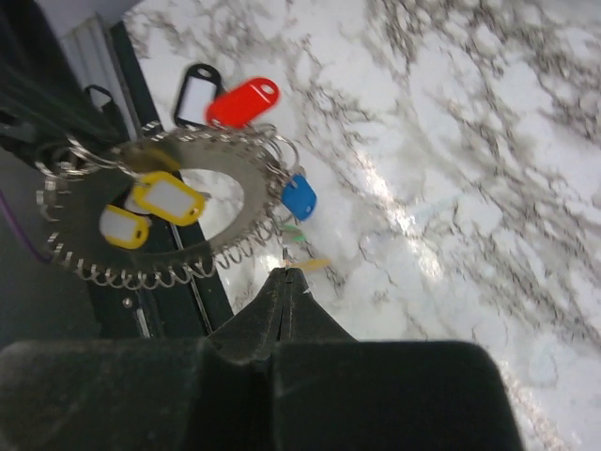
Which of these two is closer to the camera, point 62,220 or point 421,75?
point 62,220

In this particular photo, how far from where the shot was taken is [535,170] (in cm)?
33.2

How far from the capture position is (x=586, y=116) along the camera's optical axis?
331 millimetres

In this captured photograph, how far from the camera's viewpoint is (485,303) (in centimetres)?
31.5

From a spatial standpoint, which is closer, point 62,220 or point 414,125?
point 62,220

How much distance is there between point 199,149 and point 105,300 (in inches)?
13.10

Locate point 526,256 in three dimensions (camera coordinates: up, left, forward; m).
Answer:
(-0.025, -0.193, 0.316)

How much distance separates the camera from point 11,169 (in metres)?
0.547

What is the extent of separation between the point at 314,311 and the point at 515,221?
29.6 cm

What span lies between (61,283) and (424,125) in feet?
1.544

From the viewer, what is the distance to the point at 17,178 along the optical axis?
53.9 centimetres

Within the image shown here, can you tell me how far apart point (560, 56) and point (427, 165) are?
163 mm

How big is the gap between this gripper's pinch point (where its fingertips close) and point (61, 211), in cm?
12.5

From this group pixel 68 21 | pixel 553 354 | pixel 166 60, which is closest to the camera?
pixel 553 354

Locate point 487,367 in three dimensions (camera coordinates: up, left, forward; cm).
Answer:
(-1.2, -1.6, 3.2)

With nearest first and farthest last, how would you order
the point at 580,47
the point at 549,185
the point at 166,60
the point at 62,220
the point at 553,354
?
the point at 62,220, the point at 553,354, the point at 549,185, the point at 580,47, the point at 166,60

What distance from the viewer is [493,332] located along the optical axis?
0.308m

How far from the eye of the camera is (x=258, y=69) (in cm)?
46.0

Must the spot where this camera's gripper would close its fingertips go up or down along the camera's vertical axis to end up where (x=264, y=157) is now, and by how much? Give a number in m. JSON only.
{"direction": "up", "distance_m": 0.057}

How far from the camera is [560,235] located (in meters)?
0.312

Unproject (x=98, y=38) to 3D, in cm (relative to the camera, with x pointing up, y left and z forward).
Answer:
(29.3, 31.9, 56.8)

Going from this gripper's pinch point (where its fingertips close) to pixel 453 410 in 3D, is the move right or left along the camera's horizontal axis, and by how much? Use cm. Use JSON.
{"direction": "right", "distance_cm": 1.8}

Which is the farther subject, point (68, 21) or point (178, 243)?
point (68, 21)

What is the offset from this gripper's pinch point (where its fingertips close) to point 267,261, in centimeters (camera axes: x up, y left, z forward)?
(-1.6, 3.1, 23.8)

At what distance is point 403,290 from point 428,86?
8.44 inches

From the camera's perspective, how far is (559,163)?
0.327m

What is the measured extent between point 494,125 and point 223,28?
1.207 feet
